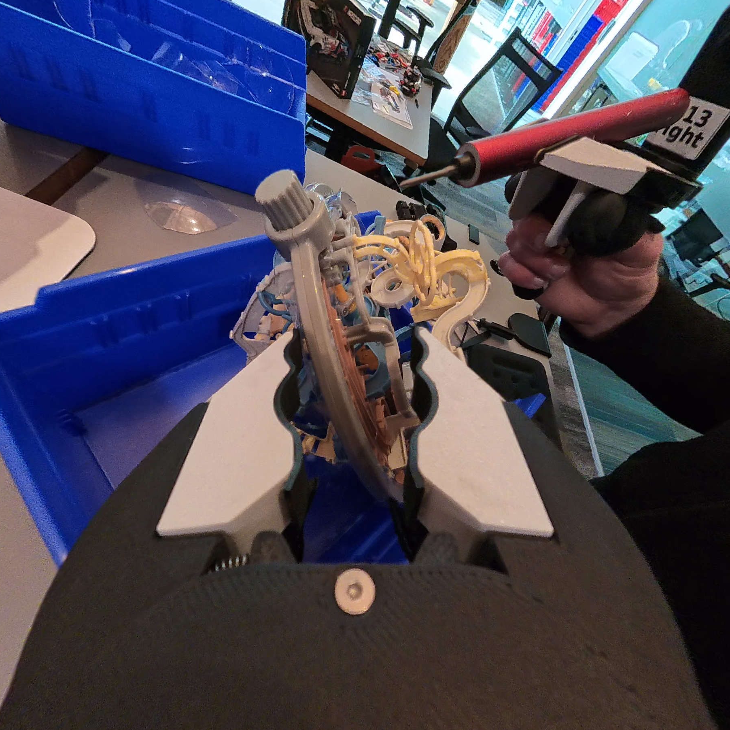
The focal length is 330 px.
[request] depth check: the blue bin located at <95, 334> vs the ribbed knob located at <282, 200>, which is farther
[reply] The blue bin is further.
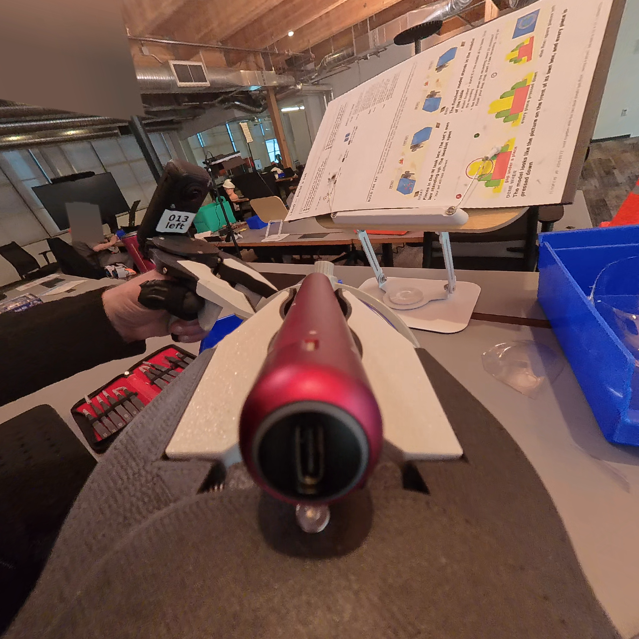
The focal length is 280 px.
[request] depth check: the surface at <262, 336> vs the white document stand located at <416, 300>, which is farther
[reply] The white document stand located at <416, 300> is further.
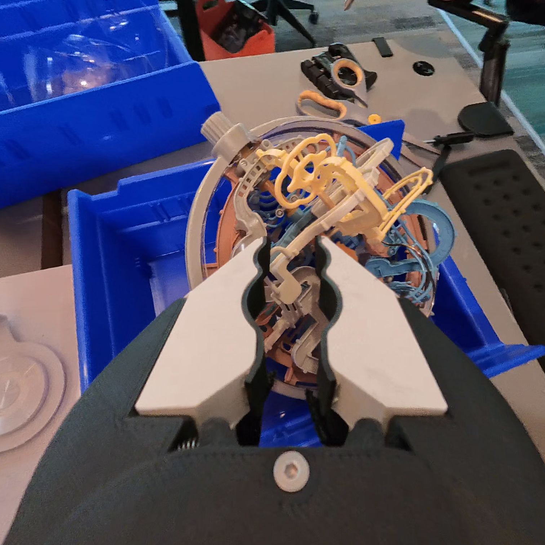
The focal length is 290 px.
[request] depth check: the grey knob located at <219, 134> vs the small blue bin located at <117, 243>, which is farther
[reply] The small blue bin is further.
